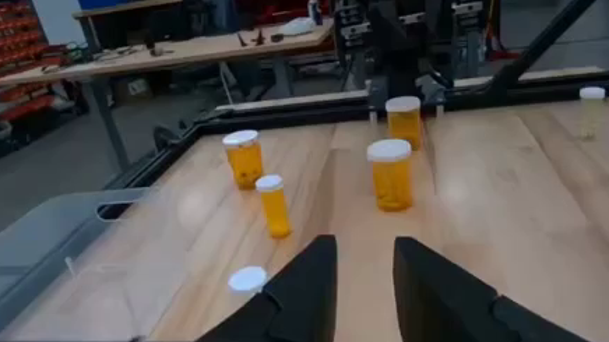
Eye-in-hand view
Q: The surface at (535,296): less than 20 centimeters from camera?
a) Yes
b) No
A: b)
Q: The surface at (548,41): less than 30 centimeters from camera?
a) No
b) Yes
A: a)
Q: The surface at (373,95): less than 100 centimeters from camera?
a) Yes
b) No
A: a)
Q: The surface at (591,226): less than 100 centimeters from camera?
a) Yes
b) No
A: a)
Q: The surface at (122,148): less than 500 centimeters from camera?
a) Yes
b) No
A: a)
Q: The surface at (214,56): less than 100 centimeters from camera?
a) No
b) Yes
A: a)
